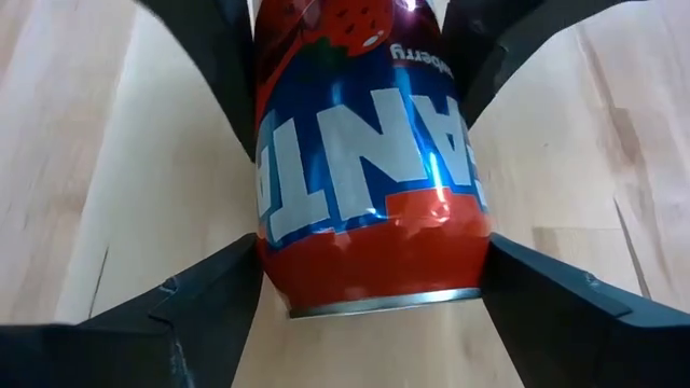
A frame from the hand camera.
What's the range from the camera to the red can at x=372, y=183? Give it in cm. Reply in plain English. 7.7 centimeters or so.
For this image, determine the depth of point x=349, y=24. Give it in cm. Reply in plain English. 8.7 centimeters or so.
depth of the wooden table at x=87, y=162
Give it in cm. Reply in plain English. 13.5 centimeters from the camera.
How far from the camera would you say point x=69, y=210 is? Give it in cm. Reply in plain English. About 12.7 centimeters.
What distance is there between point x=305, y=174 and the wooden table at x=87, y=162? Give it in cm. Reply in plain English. Best guess: 10.5 centimeters.
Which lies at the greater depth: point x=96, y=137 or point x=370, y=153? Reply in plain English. The more distant is point x=96, y=137.
